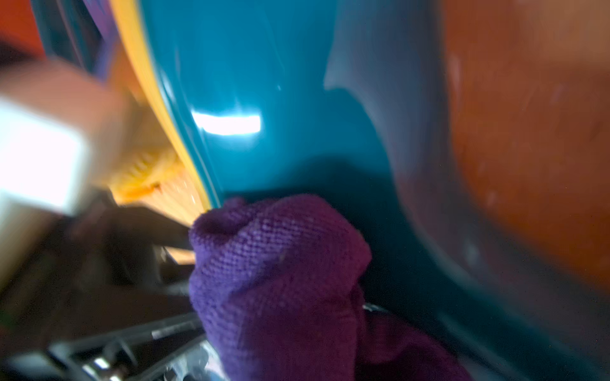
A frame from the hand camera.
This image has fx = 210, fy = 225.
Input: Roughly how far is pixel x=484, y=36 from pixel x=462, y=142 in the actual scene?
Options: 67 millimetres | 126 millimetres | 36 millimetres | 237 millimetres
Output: 36 millimetres
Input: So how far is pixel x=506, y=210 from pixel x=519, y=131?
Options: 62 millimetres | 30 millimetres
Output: 30 millimetres
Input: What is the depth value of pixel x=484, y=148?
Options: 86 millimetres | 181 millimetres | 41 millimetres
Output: 86 millimetres
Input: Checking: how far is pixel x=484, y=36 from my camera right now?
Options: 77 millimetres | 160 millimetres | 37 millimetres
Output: 77 millimetres
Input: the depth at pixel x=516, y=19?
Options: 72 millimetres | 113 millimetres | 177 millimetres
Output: 72 millimetres
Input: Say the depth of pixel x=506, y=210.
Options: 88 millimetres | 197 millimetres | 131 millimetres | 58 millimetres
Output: 88 millimetres
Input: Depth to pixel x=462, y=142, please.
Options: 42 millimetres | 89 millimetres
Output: 89 millimetres
